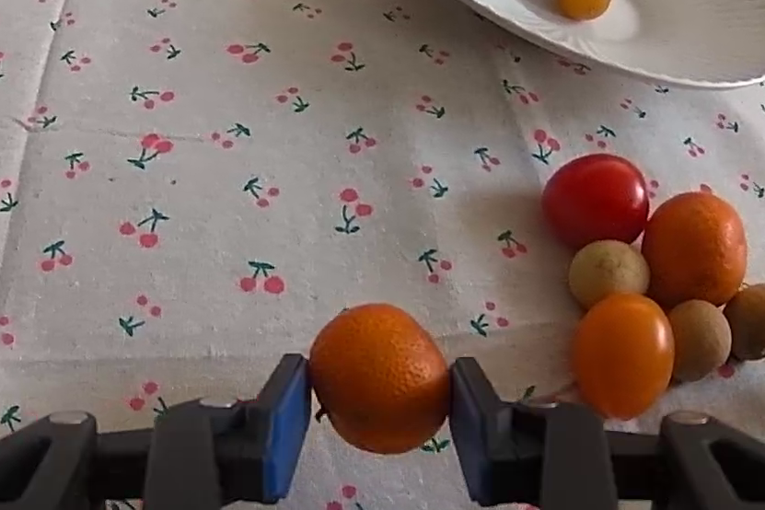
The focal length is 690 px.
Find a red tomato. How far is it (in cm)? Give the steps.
Position in the image: (596, 195)
Endpoints: (589, 155), (599, 239)
Size in pixels = sqrt((599 - 589)^2 + (239 - 155)^2) = 85 px
Actual size ≈ 2.9 cm
Distance from the camera = focal length * actual size / size in pixels = 690 * 2.9 / 85 = 23.5 cm
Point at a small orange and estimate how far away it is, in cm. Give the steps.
Position in the image: (381, 378)
Endpoints: (344, 310), (417, 447)
Size in pixels = sqrt((417 - 344)^2 + (447 - 310)^2) = 155 px
Actual size ≈ 3.3 cm
Distance from the camera = focal length * actual size / size in pixels = 690 * 3.3 / 155 = 14.7 cm
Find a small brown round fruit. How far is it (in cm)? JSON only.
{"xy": [759, 316], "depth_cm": 20.7}
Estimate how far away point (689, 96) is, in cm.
31.6
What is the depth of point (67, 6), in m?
0.286
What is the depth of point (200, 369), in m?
0.191
